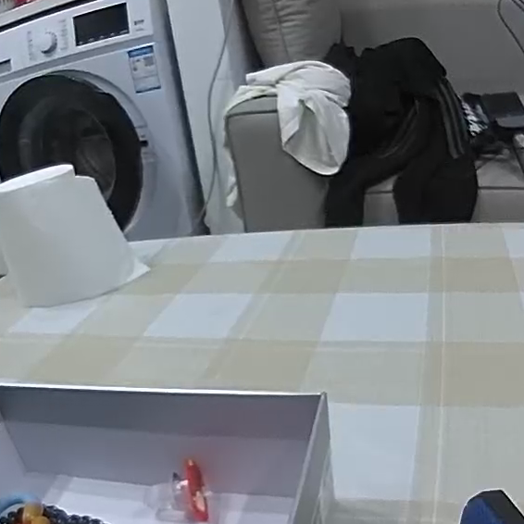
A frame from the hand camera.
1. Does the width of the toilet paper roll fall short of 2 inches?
no
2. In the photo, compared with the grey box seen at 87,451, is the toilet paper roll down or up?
up
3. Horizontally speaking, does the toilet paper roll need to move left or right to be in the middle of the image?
right
